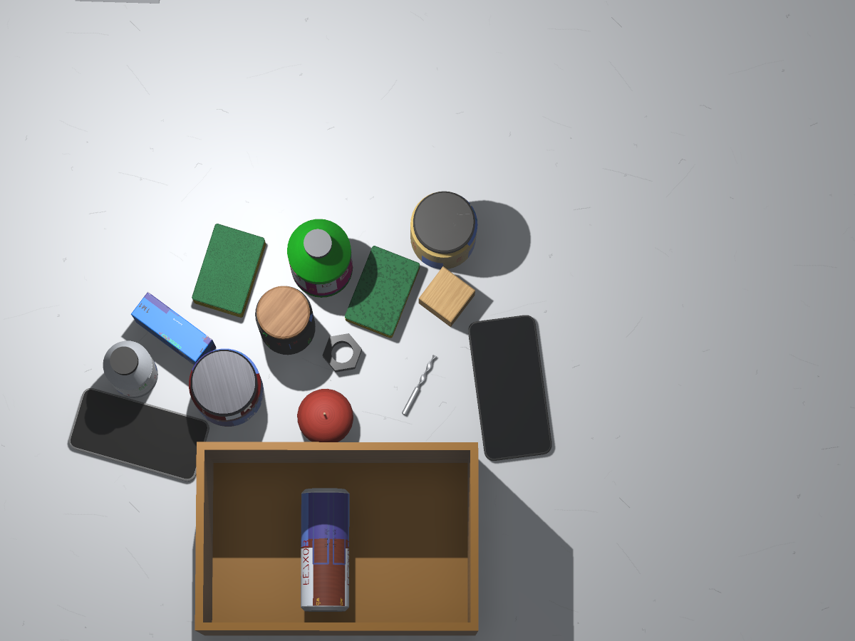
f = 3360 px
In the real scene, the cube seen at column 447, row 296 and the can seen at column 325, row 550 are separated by 1 foot, point to point.
